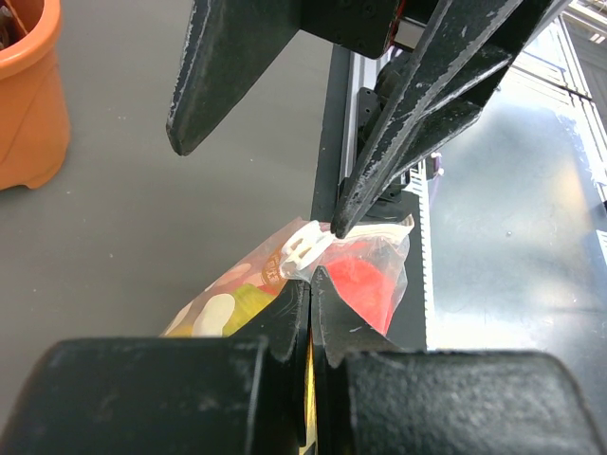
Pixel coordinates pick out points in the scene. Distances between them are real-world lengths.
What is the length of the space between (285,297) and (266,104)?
1.444 feet

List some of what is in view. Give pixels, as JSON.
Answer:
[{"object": "white slider", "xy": [302, 248]}]

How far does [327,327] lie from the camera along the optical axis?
90 mm

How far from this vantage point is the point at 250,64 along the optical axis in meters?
0.13

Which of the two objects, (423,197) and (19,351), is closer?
(19,351)

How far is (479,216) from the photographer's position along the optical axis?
0.55m

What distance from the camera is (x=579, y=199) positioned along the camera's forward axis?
25.95 inches

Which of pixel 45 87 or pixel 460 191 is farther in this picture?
pixel 460 191

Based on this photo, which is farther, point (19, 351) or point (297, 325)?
point (19, 351)

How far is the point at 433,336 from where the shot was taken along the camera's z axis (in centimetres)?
43.0

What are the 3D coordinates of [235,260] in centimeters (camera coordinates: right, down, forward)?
(-7.7, 3.4, 39.5)

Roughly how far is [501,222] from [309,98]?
34.3 cm

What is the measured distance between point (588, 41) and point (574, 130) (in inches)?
18.01

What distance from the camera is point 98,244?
0.35m

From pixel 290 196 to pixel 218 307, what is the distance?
28.2cm

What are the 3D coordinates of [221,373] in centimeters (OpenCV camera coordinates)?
(-0.8, 1.3, 3.3)

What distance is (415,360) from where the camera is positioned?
34 millimetres

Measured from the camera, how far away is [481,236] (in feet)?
1.74
